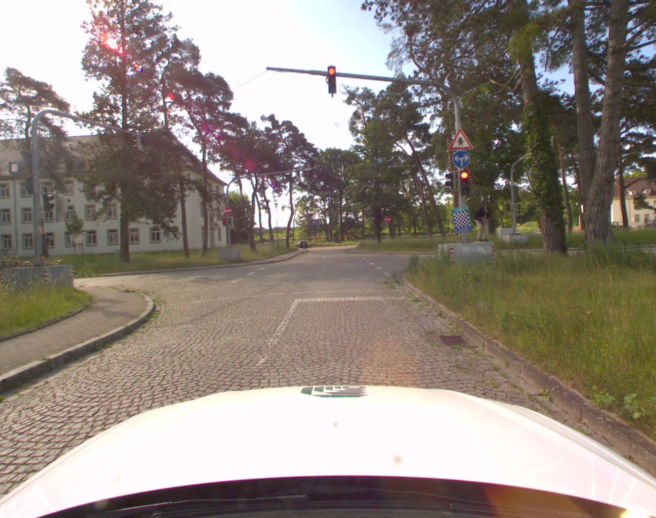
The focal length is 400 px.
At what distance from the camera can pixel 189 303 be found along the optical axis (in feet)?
37.3

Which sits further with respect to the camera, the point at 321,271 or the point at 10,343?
the point at 321,271

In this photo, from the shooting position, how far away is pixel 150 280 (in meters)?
18.8

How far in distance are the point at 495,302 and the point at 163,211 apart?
2463cm

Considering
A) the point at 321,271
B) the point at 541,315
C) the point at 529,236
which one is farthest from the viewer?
the point at 529,236

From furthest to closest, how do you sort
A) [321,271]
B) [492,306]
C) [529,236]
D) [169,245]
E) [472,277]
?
[169,245], [529,236], [321,271], [472,277], [492,306]

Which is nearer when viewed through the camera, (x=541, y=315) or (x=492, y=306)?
(x=541, y=315)

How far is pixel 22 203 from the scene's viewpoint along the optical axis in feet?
176

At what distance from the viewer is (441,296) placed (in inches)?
346

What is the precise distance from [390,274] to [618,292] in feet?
29.3

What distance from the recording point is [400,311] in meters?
8.13

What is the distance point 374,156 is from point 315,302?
121 ft

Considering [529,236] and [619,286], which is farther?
[529,236]

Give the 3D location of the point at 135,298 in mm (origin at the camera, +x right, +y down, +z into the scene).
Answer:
(-6047, 1206, 12524)

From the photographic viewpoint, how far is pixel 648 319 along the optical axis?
15.0 feet

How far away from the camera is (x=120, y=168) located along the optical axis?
25439 millimetres

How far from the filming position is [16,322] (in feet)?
25.4

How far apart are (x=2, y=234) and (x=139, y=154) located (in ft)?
139

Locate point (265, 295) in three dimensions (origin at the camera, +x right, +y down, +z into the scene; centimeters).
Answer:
(-177, 100, 1122)

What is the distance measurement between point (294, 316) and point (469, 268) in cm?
501

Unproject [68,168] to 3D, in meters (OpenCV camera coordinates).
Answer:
(-28.82, -9.95, 43.32)

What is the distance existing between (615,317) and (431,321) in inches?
118

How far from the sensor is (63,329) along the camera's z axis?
7.51 meters
